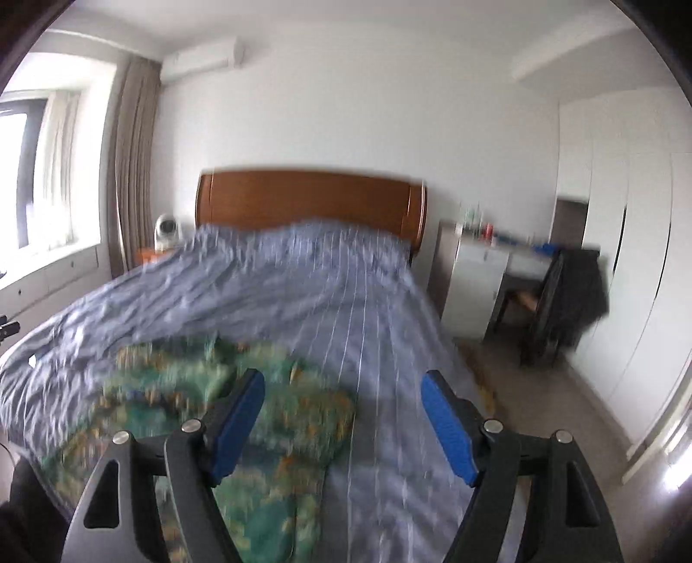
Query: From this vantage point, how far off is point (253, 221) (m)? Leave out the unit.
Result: 1.90
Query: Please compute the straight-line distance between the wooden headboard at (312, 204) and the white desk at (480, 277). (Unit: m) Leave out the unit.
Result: 1.32
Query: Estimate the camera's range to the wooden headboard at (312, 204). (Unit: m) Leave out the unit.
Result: 1.86
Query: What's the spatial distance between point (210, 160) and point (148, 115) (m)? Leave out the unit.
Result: 0.97
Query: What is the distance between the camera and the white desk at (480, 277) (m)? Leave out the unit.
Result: 1.67
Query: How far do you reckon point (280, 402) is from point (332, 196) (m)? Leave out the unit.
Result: 1.66
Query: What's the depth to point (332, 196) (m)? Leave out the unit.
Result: 1.85
